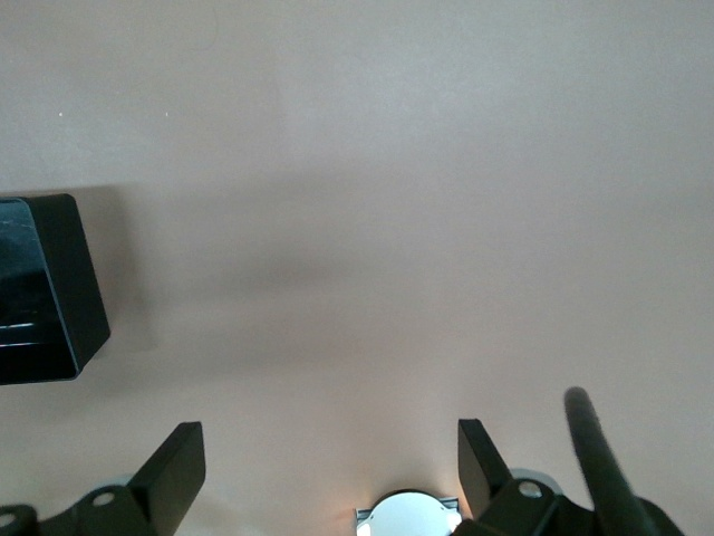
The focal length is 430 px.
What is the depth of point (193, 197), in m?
0.599
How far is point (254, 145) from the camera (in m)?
0.579
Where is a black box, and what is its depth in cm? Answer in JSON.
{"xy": [38, 348], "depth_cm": 64.4}
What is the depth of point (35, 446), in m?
0.724
